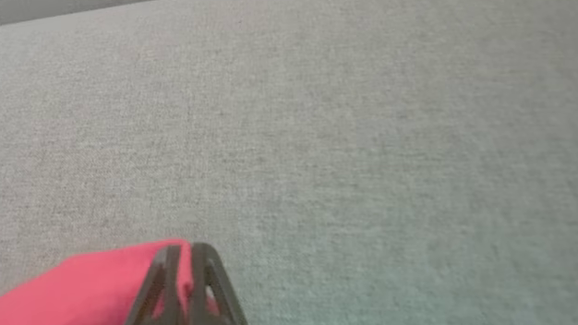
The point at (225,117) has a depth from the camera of 207 mm.
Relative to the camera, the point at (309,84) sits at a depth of 220 mm.
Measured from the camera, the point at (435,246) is 164 mm away.
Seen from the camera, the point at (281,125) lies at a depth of 202 mm.
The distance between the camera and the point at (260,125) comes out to 203 mm.
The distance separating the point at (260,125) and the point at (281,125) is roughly 9 mm.
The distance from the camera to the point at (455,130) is 197 mm.
